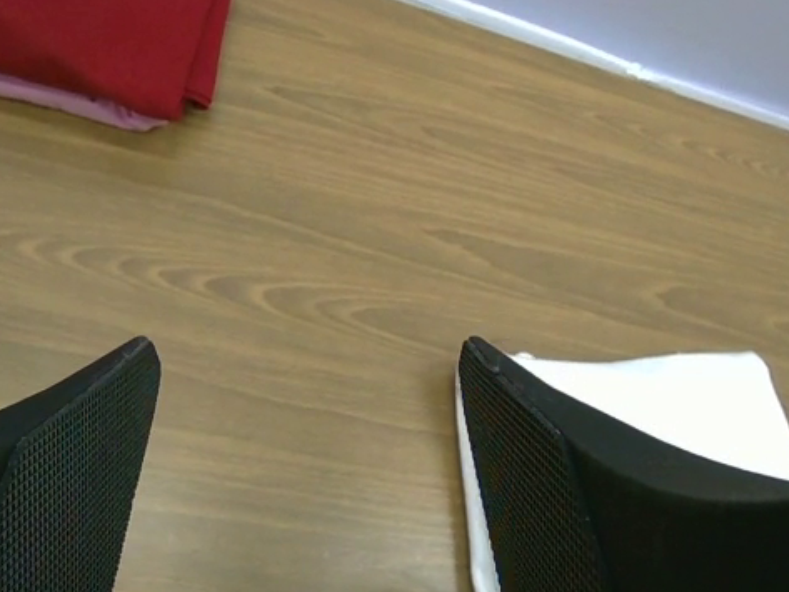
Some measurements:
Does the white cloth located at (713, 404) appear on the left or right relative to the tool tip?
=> Right
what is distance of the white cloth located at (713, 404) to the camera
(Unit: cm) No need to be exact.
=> 43cm
